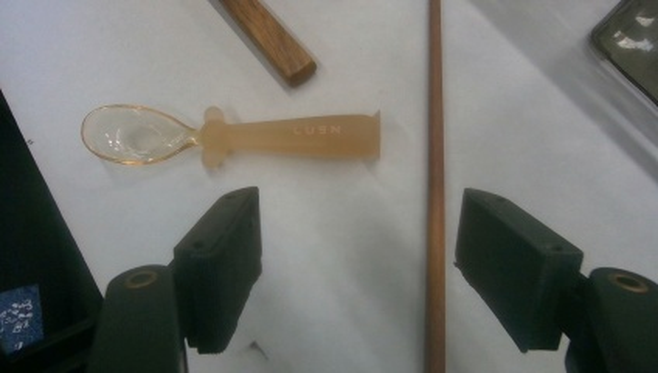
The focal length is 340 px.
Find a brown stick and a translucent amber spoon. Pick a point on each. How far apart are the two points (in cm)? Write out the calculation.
Brown stick: at (294, 64), depth ≈ 15.2 cm
Translucent amber spoon: at (134, 135), depth ≈ 16.1 cm
Offset in the image plane ≈ 8.3 cm
Depth offset = 16.1 - 15.2 = 0.9 cm
Total distance = √(offset in the image plane² + depth offset²) = √(8.3² + 0.9²) = 8.3 cm
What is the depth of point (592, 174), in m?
0.142
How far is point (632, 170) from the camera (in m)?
0.141
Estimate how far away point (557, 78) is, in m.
0.153
